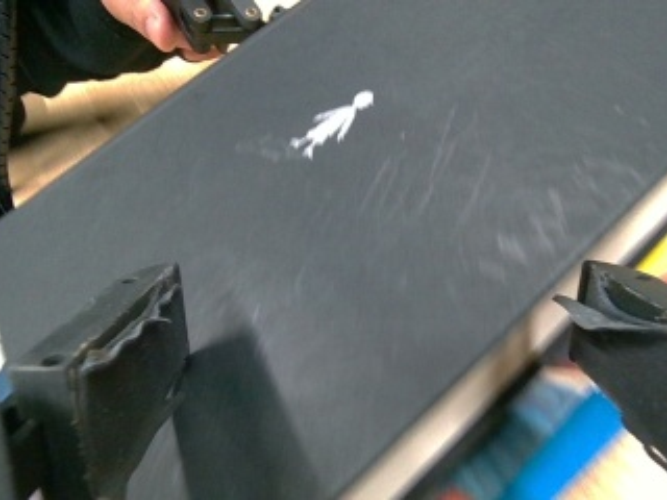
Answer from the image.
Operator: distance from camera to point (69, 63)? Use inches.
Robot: around 11.6in
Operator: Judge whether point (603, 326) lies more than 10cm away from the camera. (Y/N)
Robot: N
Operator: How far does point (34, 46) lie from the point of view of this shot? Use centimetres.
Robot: around 29.1cm
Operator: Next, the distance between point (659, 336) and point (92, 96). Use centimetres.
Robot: around 44.1cm
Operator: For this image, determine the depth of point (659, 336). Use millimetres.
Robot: around 68mm
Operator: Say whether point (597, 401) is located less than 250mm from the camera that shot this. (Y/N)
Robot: Y
